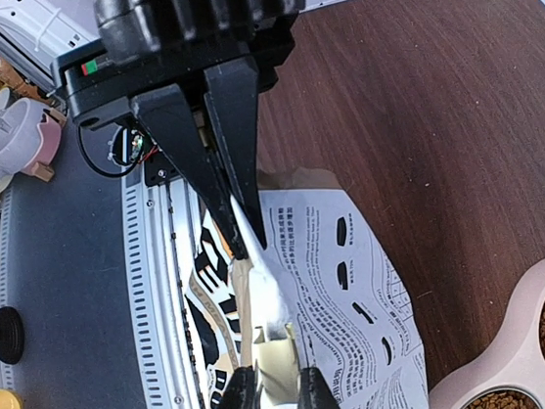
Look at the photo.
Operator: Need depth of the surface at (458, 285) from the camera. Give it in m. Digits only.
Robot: 0.327
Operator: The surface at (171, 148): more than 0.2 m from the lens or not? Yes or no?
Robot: no
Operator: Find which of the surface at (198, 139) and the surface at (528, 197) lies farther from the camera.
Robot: surface at (528, 197)
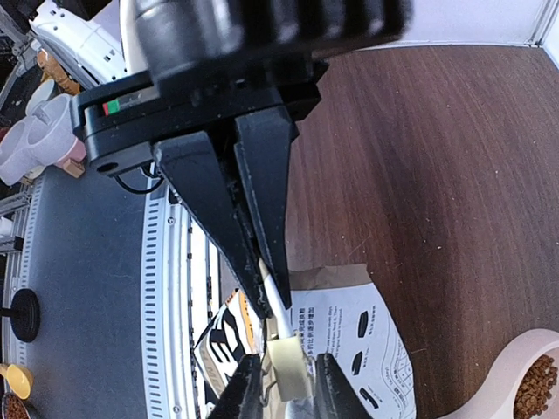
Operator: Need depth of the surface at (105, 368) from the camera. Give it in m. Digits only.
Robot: 0.357
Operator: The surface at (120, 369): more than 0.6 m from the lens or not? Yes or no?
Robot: no
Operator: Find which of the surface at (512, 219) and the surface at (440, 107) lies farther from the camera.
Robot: surface at (440, 107)
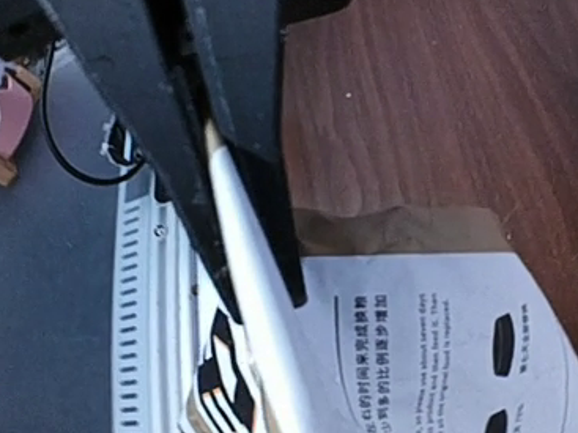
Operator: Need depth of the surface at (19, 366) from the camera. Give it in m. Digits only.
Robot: 0.464
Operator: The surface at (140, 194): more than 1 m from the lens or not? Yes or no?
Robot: no
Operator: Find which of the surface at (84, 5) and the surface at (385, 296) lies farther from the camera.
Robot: surface at (385, 296)
